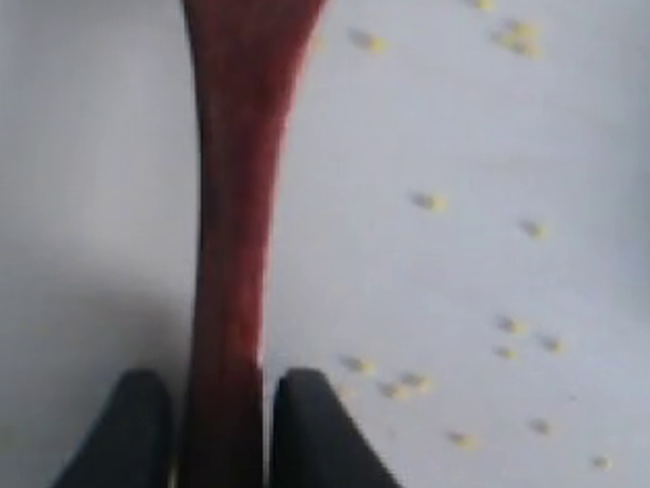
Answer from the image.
[INFO] farthest of the surface at (x=220, y=67) and the surface at (x=475, y=102): the surface at (x=475, y=102)
[INFO] camera depth of the wooden spoon at pixel (x=241, y=98): 96 mm
[INFO] the surface at (x=162, y=139) distance from lens: 118 mm
[INFO] the surface at (x=634, y=81) depth value: 132 mm
[INFO] the surface at (x=158, y=94) camera range: 117 mm
